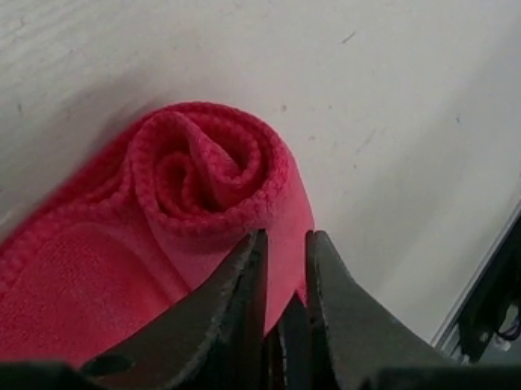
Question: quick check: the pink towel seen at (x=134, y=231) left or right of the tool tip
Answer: left

